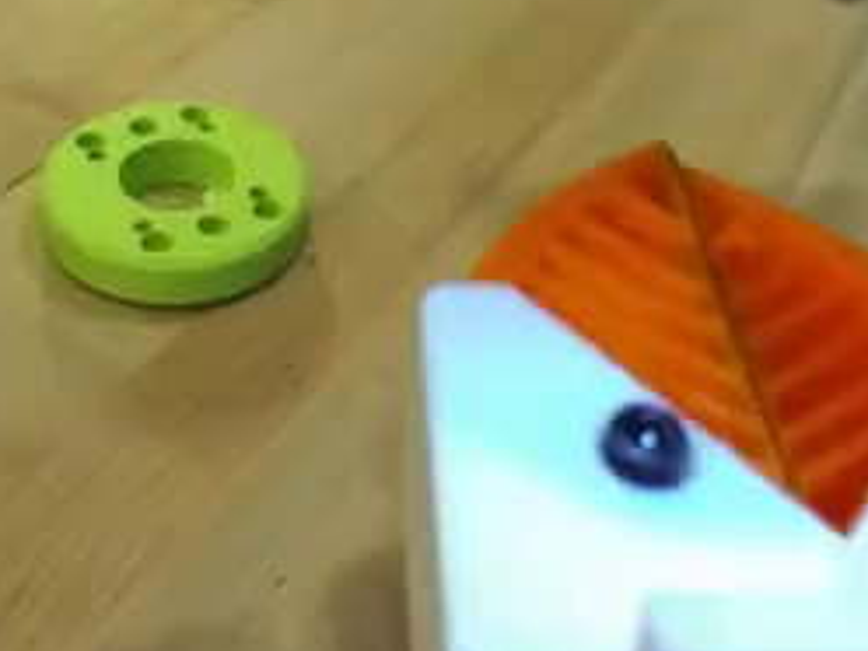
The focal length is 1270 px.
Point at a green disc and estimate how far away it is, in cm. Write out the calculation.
Position in the image: (173, 190)
Edge pixels: (43, 204), (306, 204)
Apparent size = 306 - 43 = 263 px
Actual size ≈ 8.3 cm
Distance from the camera = focal length · actual size / apparent size = 1270 · 8.3 / 263 = 40.1 cm
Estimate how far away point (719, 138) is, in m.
0.50
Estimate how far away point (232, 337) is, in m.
0.39
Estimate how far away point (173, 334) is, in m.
0.39
